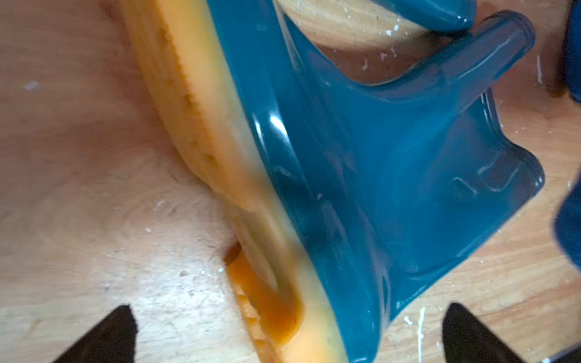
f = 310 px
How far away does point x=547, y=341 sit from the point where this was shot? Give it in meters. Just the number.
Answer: 0.372
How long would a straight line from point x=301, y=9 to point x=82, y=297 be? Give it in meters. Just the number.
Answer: 0.179
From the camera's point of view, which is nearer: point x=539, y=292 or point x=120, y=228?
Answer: point x=120, y=228
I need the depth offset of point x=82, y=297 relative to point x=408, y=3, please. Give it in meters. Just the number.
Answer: -0.048
